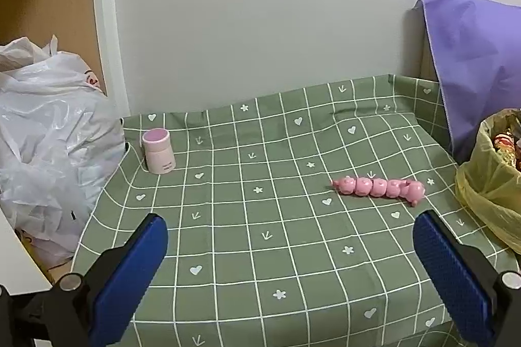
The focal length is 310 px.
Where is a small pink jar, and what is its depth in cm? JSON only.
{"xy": [158, 151], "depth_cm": 49.7}
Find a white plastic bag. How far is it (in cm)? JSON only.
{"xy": [37, 133], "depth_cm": 29.4}
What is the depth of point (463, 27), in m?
0.54
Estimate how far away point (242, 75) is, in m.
0.59
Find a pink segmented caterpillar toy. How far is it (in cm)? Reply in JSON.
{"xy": [377, 188], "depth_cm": 46.5}
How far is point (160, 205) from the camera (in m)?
0.45
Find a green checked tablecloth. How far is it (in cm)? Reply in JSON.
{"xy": [251, 241], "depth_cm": 39.6}
